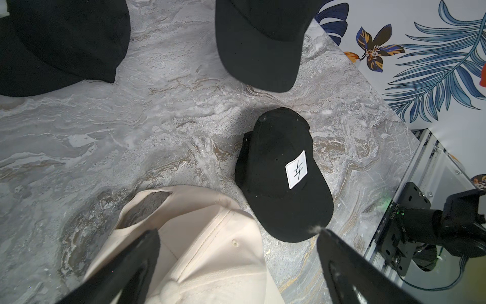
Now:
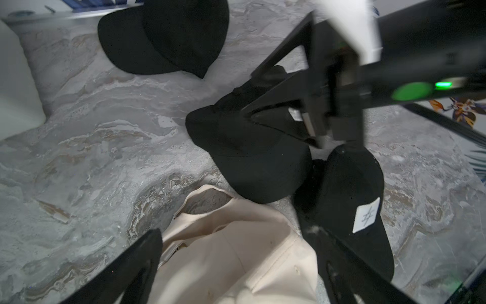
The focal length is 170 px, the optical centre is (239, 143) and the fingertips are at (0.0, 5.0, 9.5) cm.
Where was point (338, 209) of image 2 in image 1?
[268, 173]
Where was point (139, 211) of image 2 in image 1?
[68, 245]
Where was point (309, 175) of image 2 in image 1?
[242, 149]
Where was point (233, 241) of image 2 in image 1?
[168, 239]
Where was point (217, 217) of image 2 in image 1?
[157, 220]
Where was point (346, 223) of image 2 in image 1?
[281, 182]
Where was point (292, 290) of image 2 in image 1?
[228, 262]
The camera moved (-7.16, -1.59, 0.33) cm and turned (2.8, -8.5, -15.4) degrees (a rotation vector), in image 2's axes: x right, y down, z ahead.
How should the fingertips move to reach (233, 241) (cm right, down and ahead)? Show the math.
Same point in image 1: (168, 239)
Lens distortion: small
Corrected for the turn = (168, 239) rotated by (-2.8, 8.5, 15.4) degrees = (172, 226)
Shift in x = 172 - 233 = -61 px
Pixels from centre = 172 - 239 = -67 px
Depth = (focal length × move right - pixels from centre × move ahead) / shift = (170 × (-7.16) - (-67) × 0.33) / (-61) = (-1217.2 - (-22.11)) / (-61) = -1195.09 / (-61) = 19.6 cm
Right of the camera ≈ -0.7 cm
Down from the camera ≈ 10.5 cm
Offset = (right, down, depth) - fingertips = (-0.7, 10.5, 19.6) - (0.0, 5.0, 9.5) = (-0.7, 5.5, 10.1) cm
Between the fingers? no
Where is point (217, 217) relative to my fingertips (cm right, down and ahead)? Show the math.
Same point in image 1: (157, 220)
Lens distortion: small
Corrected for the turn = (157, 220) rotated by (-2.8, 8.5, 15.4) degrees = (167, 204)
Shift in x = 167 - 217 = -50 px
Pixels from centre = 167 - 239 = -72 px
Depth = (focal length × move right - pixels from centre × move ahead) / shift = (170 × (-7.16) - (-72) × 0.33) / (-50) = (-1217.2 - (-23.76)) / (-50) = -1193.44 / (-50) = 23.9 cm
Right of the camera ≈ -3.1 cm
Down from the camera ≈ 9.7 cm
Offset = (right, down, depth) - fingertips = (-3.1, 9.7, 23.9) - (0.0, 5.0, 9.5) = (-3.1, 4.7, 14.4) cm
Between the fingers? no
